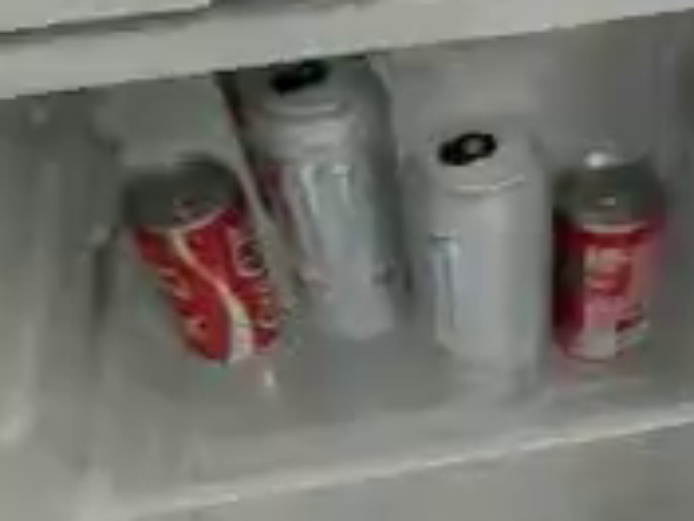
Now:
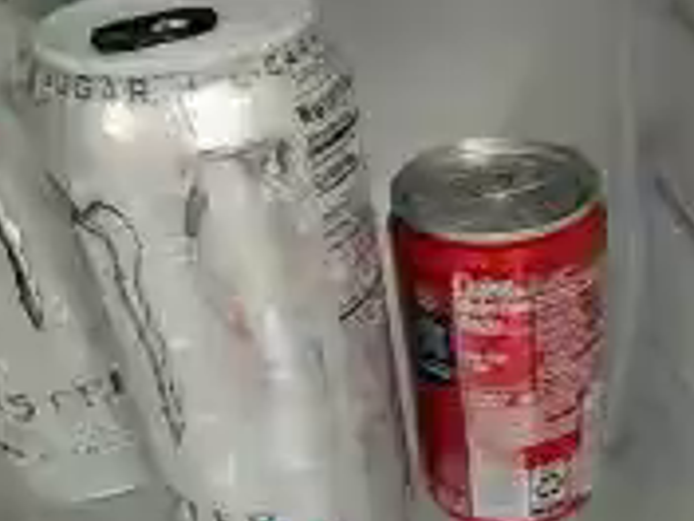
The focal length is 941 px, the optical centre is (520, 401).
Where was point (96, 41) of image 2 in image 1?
[442, 156]
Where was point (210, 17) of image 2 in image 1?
[492, 141]
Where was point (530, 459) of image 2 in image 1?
[616, 329]
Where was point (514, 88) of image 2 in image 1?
[592, 32]
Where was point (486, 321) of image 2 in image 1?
[603, 266]
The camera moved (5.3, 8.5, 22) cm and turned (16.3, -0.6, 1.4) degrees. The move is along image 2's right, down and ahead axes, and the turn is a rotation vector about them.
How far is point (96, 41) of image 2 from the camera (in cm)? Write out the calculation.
Match in image 1: (442, 156)
Lens distortion: small
Without the rotation = (442, 156) rotated by (-16.3, 0.6, -1.4) degrees = (452, 431)
Parallax in y = 431 − 41 = 390 px
Pixels from centre = 431 − 401 = 30 px
Depth = (focal length × move down − pixels from centre × move ahead) ÷ parallax = (941 × 8.5 − 30 × 22) ÷ 390 = (7998.5 − 660) ÷ 390 = 7338.5 ÷ 390 = 18.8 cm
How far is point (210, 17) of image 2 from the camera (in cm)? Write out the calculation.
Match in image 1: (492, 141)
Lens distortion: small
Without the rotation = (492, 141) rotated by (-16.3, 0.6, -1.4) degrees = (500, 416)
Parallax in y = 416 − 17 = 399 px
Pixels from centre = 416 − 401 = 15 px
Depth = (focal length × move down − pixels from centre × move ahead) ÷ parallax = (941 × 8.5 − 15 × 22) ÷ 399 = (7998.5 − 330) ÷ 399 = 7668.5 ÷ 399 = 19.2 cm
